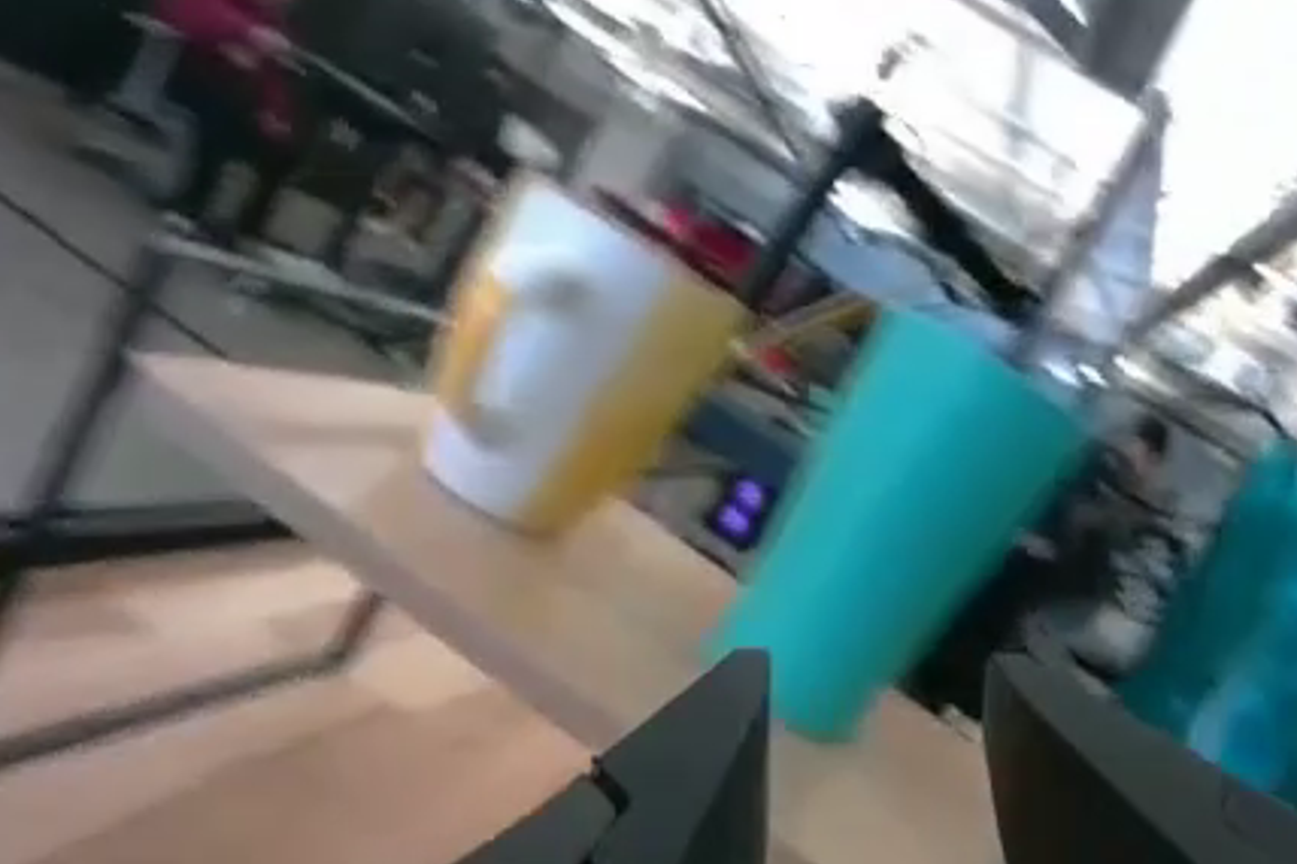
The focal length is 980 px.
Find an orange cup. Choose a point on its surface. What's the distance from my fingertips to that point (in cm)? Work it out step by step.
Where the fingertips would meet: at (884, 693), depth ≈ 11.0 cm
Orange cup: at (559, 350), depth ≈ 30.3 cm
Ahead = object depth - fingertip depth = 30.3 - 11.0 = 19.3 cm
Right of the fingertips ≈ -8.2 cm
Down from the fingertips ≈ -7.2 cm
Straight-line distance = √(ahead² + right² + down²) = √(19.3² + (-8.2)² + (-7.2)²) = 22.2 cm
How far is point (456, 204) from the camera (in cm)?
357.3
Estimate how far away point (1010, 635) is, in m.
0.77
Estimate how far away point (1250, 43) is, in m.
3.47
